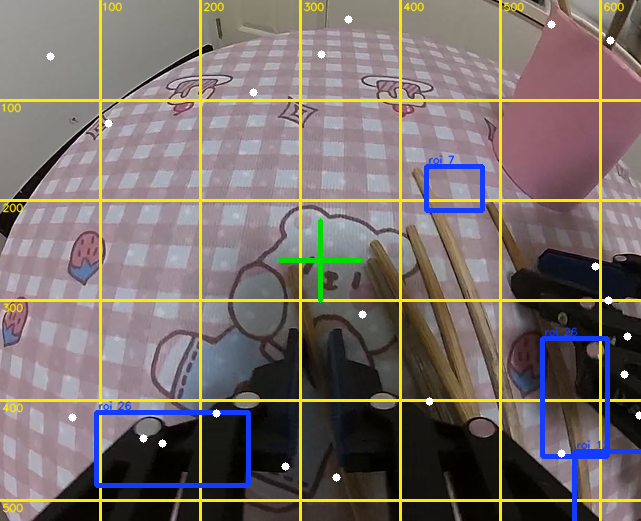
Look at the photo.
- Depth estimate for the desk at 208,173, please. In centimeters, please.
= 16.3
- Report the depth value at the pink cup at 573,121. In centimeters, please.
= 11.4
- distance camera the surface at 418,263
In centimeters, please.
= 14.2
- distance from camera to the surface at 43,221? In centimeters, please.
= 14.7
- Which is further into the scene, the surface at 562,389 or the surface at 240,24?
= surface at 240,24
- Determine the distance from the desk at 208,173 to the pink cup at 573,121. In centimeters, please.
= 19.6
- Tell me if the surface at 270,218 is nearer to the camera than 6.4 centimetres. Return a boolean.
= False
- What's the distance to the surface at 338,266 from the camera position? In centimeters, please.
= 14.1
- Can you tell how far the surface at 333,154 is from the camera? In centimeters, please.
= 17.1
